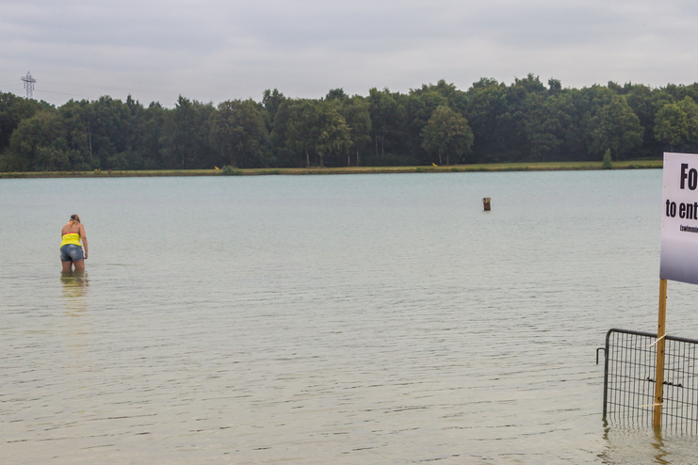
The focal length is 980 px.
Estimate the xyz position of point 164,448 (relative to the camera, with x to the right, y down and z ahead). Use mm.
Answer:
(-1722, 2022, 9181)

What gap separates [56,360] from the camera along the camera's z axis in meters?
13.9

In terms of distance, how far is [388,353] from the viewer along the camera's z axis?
1395 cm

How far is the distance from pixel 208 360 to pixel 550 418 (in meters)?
5.37

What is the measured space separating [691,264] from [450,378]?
455cm

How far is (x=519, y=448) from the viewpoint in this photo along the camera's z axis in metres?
8.96

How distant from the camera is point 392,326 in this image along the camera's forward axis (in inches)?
648

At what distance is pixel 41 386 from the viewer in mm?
12075

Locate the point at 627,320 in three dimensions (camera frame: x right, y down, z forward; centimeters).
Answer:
(485, 153, 1677)

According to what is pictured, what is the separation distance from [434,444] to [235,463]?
1885 mm

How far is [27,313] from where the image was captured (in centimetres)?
1897

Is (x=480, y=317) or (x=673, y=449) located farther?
(x=480, y=317)

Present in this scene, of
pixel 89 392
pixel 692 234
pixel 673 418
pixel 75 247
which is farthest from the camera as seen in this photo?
pixel 75 247

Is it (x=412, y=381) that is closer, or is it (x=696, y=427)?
(x=696, y=427)

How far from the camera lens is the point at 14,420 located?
10366 millimetres

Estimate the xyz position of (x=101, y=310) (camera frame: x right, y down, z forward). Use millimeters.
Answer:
(-4813, 1515, 19192)

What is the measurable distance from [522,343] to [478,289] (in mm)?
6859

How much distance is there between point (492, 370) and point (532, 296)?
300 inches

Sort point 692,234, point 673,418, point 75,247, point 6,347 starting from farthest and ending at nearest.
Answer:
point 75,247, point 6,347, point 673,418, point 692,234

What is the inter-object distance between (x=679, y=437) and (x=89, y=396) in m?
6.57

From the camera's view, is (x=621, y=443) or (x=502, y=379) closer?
(x=621, y=443)

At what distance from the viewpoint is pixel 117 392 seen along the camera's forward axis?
11672 mm

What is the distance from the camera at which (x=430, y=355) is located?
13723mm
